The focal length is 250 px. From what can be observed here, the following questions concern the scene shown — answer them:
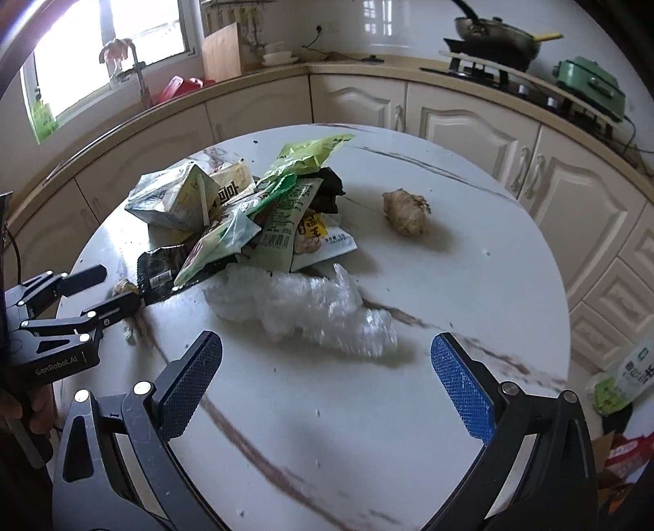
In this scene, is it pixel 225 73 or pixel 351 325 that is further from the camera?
pixel 225 73

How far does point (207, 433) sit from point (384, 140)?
38.4cm

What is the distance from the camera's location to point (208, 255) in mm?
140

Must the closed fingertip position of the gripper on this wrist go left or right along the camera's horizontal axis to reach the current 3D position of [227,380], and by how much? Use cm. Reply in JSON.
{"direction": "left", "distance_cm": 5.6}

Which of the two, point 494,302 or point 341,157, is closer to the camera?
point 494,302

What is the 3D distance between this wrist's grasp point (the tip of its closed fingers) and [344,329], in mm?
10

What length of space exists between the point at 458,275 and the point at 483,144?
1.958 feet

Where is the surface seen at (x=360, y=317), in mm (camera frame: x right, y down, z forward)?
(19, 28, 133)

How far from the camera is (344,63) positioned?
0.73 m

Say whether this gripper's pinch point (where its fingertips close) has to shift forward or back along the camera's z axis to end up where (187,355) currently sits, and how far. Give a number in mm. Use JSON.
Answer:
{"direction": "back", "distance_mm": 47}

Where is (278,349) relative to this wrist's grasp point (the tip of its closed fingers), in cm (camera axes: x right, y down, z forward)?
(-2.7, 1.2, 0.7)

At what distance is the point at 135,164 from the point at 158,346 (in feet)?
1.98

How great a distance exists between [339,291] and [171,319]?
0.12m

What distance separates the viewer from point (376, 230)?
7.78 inches

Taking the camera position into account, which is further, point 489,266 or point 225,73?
point 225,73

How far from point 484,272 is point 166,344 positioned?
0.23 meters

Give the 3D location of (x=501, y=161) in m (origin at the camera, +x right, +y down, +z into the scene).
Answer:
(0.476, -0.278, 0.518)

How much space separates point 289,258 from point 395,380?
101mm

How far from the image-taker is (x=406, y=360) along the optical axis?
0.414 ft

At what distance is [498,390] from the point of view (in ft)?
0.20

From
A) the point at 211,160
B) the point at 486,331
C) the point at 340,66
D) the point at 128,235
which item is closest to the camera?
the point at 486,331

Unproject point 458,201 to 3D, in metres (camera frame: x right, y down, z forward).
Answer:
(0.134, -0.064, 0.223)

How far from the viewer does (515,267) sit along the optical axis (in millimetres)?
160

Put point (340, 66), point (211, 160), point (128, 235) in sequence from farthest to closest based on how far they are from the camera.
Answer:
point (340, 66), point (211, 160), point (128, 235)

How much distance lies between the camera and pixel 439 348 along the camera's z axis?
9.7cm

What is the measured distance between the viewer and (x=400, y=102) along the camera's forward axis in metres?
0.61

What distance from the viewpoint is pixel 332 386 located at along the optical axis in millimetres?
120
